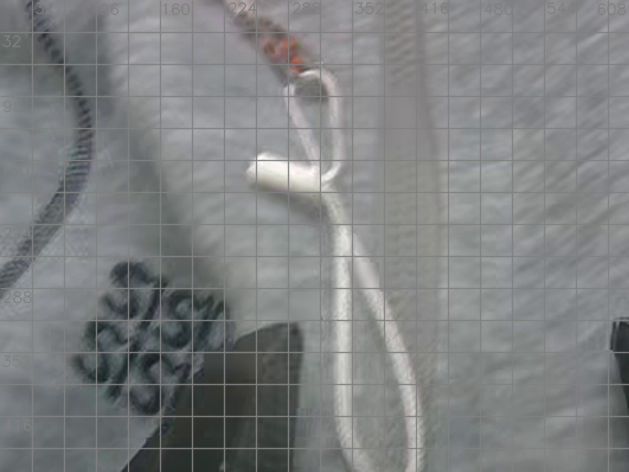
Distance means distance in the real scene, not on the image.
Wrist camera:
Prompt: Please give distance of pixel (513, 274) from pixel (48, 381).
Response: Around 7.5cm

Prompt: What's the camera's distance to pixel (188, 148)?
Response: Around 12.2cm

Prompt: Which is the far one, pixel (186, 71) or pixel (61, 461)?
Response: Pixel (186, 71)

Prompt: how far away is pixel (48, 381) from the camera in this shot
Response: Around 11.3cm

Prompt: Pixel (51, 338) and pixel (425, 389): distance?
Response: Around 6.0cm

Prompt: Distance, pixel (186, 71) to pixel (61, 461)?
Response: Around 6.9cm

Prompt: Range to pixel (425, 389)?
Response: Around 10.4cm

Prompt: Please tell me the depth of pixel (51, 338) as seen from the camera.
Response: Around 11.8cm

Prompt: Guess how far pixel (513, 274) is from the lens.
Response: Around 11.4cm

